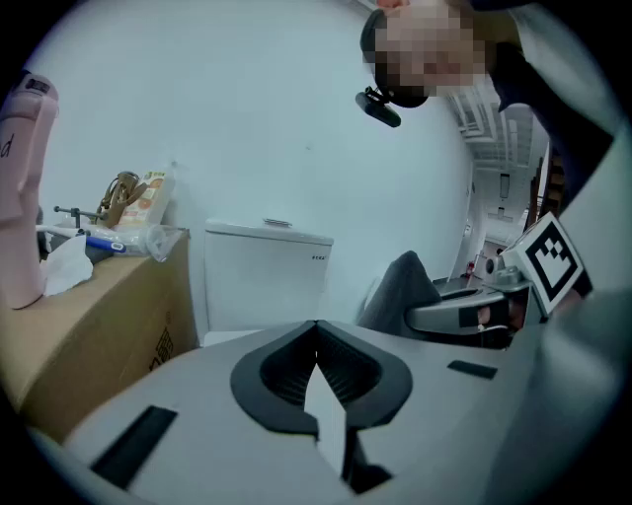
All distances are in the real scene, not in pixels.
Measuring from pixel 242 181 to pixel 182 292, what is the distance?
0.42m

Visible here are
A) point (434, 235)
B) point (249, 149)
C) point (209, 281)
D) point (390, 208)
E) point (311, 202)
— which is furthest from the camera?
point (434, 235)

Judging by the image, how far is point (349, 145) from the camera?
0.58 meters

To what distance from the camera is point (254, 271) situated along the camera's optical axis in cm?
36.3

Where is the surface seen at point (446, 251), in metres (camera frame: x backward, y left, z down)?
(-1.340, -1.451, -0.007)

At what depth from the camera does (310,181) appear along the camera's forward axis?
565 millimetres

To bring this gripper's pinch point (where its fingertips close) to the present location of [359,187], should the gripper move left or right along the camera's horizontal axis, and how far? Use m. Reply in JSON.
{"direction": "right", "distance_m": 0.203}

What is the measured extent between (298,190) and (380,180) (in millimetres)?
456

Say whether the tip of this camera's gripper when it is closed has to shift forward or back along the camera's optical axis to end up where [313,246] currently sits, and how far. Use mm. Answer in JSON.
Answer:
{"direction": "forward", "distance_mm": 308}

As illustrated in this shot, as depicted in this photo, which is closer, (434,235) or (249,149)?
(249,149)

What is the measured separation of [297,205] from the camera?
1.871 ft

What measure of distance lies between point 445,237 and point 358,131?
1.37m

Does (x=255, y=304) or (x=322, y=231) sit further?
(x=322, y=231)

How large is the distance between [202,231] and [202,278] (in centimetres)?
18.0

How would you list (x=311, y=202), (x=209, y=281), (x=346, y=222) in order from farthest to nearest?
1. (x=346, y=222)
2. (x=311, y=202)
3. (x=209, y=281)

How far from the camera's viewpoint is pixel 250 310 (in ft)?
1.27

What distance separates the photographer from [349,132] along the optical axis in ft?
1.86

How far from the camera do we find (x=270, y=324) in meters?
0.42

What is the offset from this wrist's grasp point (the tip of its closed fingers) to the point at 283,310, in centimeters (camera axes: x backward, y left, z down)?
(-32.5, 10.6, 12.7)

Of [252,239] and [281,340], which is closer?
[281,340]

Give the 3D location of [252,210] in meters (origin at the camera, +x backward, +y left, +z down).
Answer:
(-0.504, 0.229, -0.149)

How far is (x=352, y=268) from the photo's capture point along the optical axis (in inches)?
30.57

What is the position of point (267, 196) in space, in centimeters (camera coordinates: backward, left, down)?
(-51.4, 17.8, -20.2)

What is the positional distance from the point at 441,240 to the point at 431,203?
0.49 m

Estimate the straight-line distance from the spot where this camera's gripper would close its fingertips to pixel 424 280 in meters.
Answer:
0.12

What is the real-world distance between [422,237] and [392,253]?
1.231 feet

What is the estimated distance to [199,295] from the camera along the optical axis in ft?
1.60
